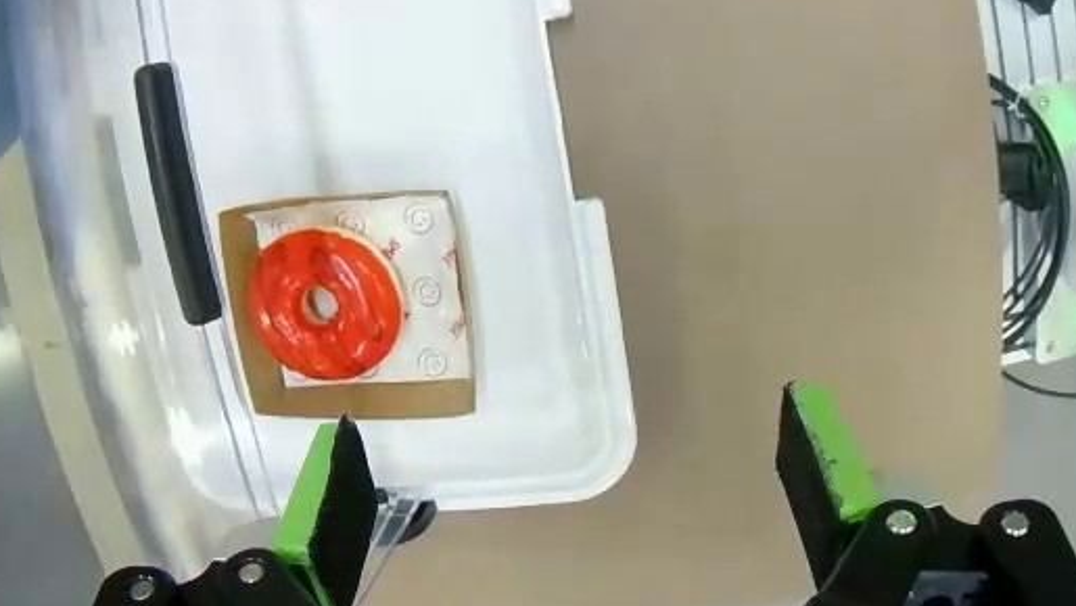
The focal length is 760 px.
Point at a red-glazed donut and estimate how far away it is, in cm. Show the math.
Location: (335, 347)
Edge pixels: (325, 228), (325, 379)
Size in the image = 379 - 228 = 151 px
Actual size ≈ 8.8 cm
Depth = focal length × actual size / size in the image = 760 × 8.8 / 151 = 44.3 cm
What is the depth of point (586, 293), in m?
0.416
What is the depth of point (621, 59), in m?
0.414
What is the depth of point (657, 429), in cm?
44.5
